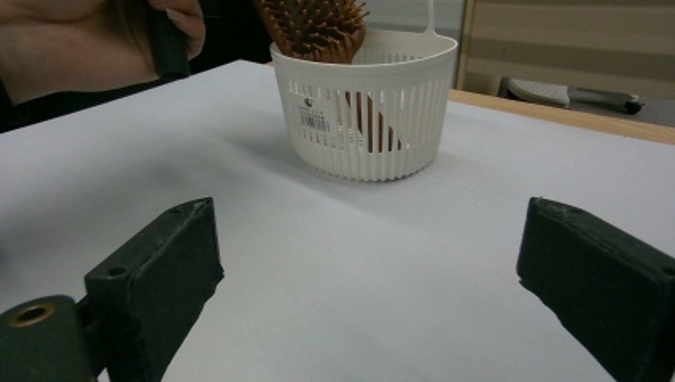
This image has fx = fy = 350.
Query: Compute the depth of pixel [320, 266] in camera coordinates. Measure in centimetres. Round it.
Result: Approximately 22 cm.
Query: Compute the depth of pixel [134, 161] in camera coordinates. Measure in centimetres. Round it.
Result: Approximately 36 cm.
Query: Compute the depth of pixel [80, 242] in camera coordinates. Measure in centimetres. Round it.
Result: Approximately 26 cm.
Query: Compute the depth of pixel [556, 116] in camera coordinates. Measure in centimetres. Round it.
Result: Approximately 42 cm.
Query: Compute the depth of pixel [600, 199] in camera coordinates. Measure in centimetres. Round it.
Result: Approximately 26 cm.
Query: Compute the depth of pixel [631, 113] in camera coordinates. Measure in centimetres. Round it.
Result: Approximately 164 cm.
